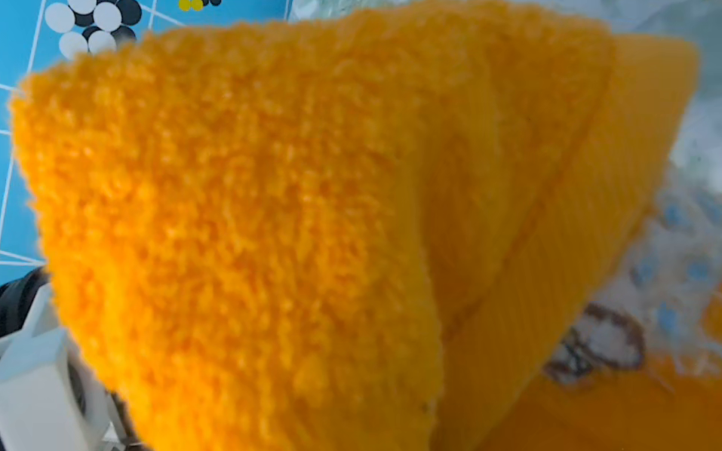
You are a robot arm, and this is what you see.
Q1. What's the camera's distance to the surface at x=528, y=262?
A1. 7.0 centimeters

Q2. distance the cloth at x=256, y=223 and the surface at x=382, y=391
If it isn't there, say "NOT_FOUND".
A2. 2.2 centimeters

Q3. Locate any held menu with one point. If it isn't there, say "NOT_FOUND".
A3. NOT_FOUND

